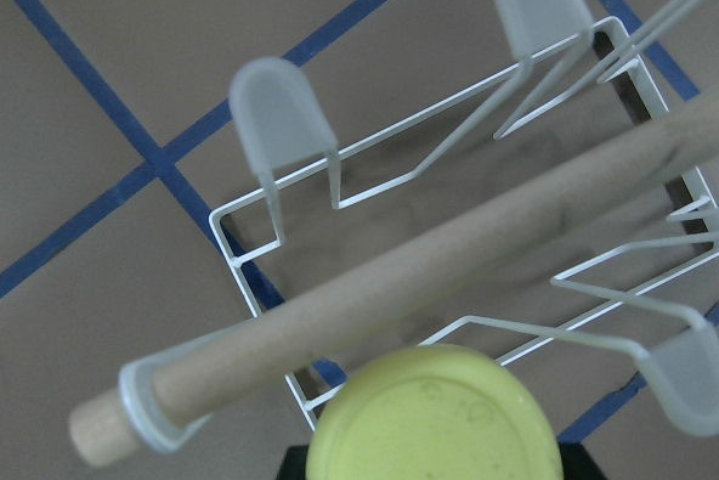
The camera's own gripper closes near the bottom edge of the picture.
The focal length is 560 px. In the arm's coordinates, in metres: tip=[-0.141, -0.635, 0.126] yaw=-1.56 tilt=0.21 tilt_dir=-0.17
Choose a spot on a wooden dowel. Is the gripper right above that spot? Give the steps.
Wooden dowel: at (486, 225)
Spot straight below the gripper: (432, 470)
Error right in the image ≈ 0.007 m
Error up in the image ≈ 0.061 m
Image right, in the arm's axes = (cos(yaw), sin(yaw)) = (cos(-1.56), sin(-1.56)) = (0.011, -1.000)
Image up, in the arm's axes = (-sin(yaw), cos(yaw)) = (1.000, 0.011)
Move = error right · image right + error up · image up = 0.007 · (0.011, -1.000) + 0.061 · (1.000, 0.011) = (0.061, -0.006) m
New position = tip + move = (-0.141, -0.635) + (0.061, -0.006) = (-0.080, -0.641) m
Distance to move = √(0.061² + (-0.006)²) = 0.061 m
Lined up (within 0.02 m)? 0.061 ≥ 0.02, so no
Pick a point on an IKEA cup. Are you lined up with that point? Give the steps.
IKEA cup: at (434, 456)
Spot straight below the gripper: (432, 470)
Error right in the image ≈ -0.002 m
Error up in the image ≈ 0.011 m
Image right, in the arm's axes = (cos(yaw), sin(yaw)) = (cos(-1.56), sin(-1.56)) = (0.011, -1.000)
Image up, in the arm's axes = (-sin(yaw), cos(yaw)) = (1.000, 0.011)
Move = error right · image right + error up · image up = -0.002 · (0.011, -1.000) + 0.011 · (1.000, 0.011) = (0.011, 0.002) m
New position = tip + move = (-0.141, -0.635) + (0.011, 0.002) = (-0.130, -0.633) m
Distance to move = √(0.011² + 0.002²) = 0.011 m
Lined up (within 0.02 m)? 0.011 < 0.02, so yes
